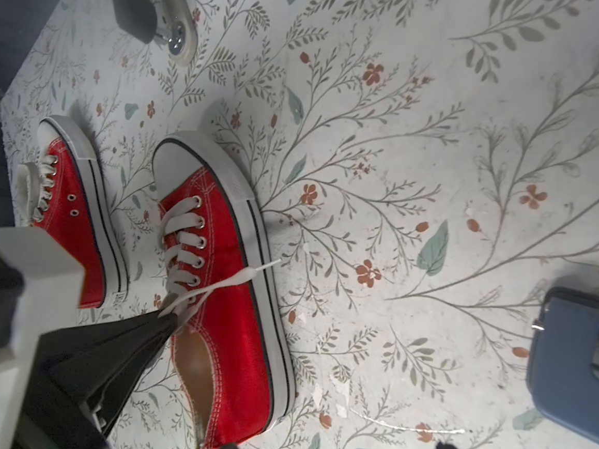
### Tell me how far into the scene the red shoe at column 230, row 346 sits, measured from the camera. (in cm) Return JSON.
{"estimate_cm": 26}

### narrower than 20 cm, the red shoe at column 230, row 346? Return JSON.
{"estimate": true}

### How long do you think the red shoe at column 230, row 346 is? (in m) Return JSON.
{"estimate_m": 0.23}

